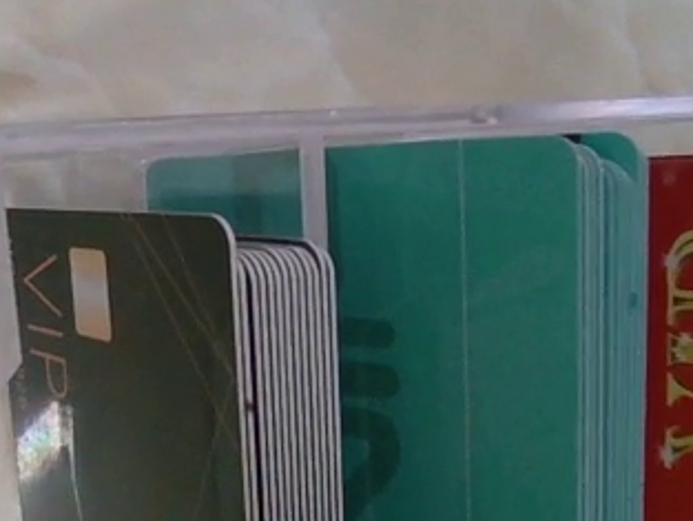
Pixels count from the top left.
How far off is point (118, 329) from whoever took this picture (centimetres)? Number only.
9.4
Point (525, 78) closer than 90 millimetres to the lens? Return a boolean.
false
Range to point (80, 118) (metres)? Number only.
0.130
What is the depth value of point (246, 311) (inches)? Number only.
3.2
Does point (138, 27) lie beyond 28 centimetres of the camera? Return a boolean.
false
